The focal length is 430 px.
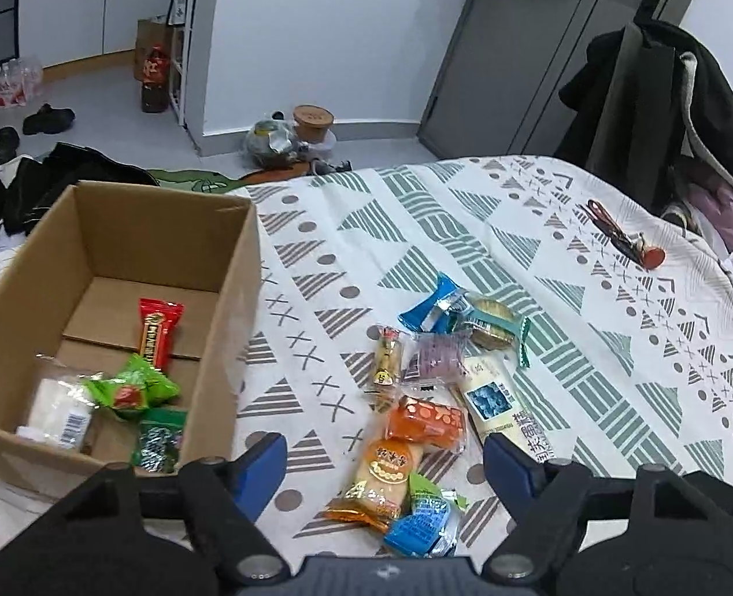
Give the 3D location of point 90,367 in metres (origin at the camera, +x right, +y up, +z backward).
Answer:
(-0.203, -0.046, -0.265)

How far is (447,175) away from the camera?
557mm

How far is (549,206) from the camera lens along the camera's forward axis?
22.62 inches

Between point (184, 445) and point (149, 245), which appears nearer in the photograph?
point (184, 445)

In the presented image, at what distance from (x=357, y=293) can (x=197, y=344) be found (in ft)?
0.463

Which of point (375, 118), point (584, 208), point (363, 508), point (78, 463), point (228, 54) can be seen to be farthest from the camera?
point (375, 118)

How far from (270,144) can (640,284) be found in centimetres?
107.7

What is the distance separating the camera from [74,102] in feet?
4.683

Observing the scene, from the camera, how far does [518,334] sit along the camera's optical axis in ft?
1.186

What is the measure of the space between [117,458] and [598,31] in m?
1.451

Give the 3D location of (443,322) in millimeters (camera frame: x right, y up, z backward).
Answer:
(63, -20, -349)

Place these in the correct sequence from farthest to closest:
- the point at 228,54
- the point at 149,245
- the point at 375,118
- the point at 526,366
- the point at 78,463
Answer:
the point at 375,118 > the point at 228,54 > the point at 526,366 > the point at 149,245 > the point at 78,463

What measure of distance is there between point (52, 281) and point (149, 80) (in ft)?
4.897

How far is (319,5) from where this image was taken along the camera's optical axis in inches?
43.82

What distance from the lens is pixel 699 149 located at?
0.641m

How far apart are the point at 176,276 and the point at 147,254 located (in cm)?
3.0

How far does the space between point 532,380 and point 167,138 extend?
57.32 inches

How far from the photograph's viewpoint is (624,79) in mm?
651

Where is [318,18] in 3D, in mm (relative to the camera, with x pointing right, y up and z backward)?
(-161, 890, -1147)

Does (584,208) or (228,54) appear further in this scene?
(228,54)

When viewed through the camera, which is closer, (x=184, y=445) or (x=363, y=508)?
(x=184, y=445)

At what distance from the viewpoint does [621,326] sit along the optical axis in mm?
424

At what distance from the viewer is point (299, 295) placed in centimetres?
36.0
